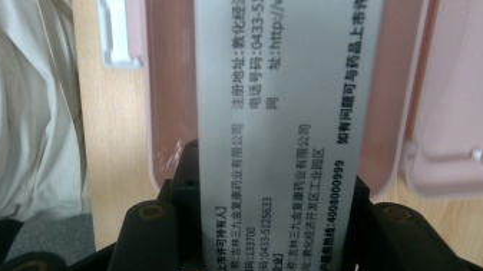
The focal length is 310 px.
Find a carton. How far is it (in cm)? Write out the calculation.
Pixel: (287, 121)
Endpoints: (199, 149), (359, 149)
Apparent size = 359 − 199 = 160 px
Real size ≈ 3.3 cm
Distance = focal length × real size ÷ apparent size = 310 × 3.3 ÷ 160 = 6.4 cm
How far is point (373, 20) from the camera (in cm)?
5.5
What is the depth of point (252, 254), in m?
0.075
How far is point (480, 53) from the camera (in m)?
0.238
